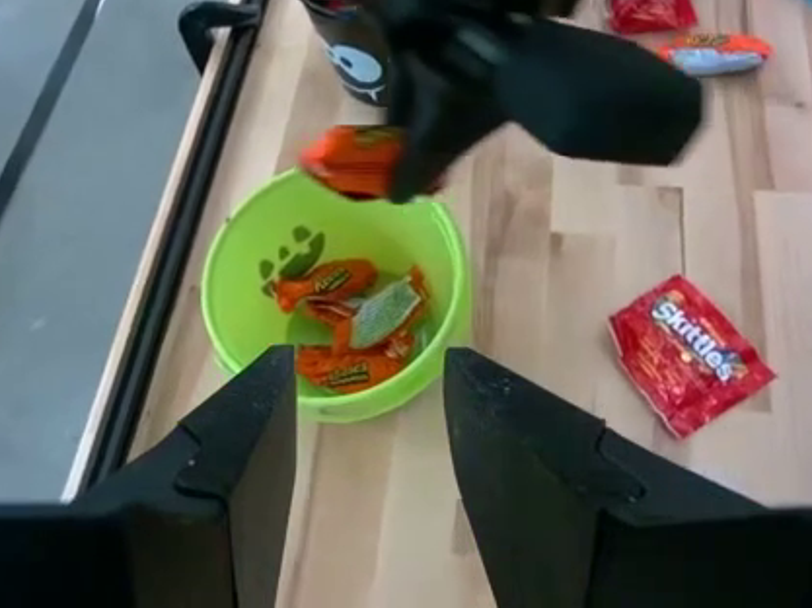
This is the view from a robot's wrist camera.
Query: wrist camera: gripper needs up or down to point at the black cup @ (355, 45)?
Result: Up
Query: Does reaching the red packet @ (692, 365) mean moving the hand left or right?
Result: Right
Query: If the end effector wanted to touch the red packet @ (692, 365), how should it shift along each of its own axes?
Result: 0.221 m right; 0.135 m down; 0.245 m forward
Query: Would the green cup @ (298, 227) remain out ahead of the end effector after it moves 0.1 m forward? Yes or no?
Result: Yes
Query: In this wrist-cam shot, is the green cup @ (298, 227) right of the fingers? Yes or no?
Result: No
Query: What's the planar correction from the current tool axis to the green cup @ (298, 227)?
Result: 0.022 m left; 0.065 m down
